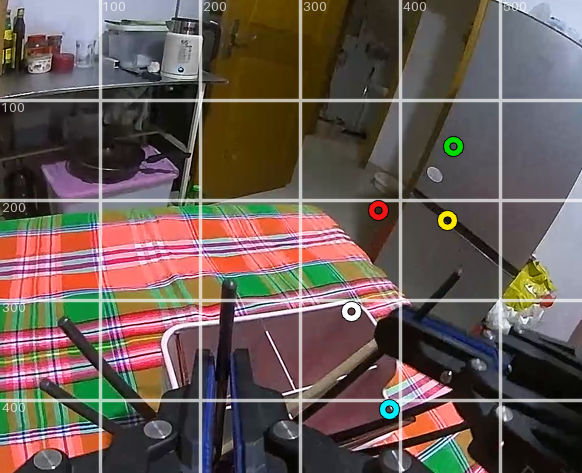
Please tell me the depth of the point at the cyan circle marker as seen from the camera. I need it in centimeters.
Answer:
roughly 22.9 centimeters
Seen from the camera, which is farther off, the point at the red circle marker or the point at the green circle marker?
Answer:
the point at the red circle marker
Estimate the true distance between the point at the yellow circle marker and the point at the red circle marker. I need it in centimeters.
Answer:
roughly 141.0 centimeters
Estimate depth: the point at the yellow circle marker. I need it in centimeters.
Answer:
roughly 118.1 centimeters
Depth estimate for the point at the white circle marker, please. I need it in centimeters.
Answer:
roughly 25.9 centimeters
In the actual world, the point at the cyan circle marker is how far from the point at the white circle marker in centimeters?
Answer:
roughly 7.8 centimeters
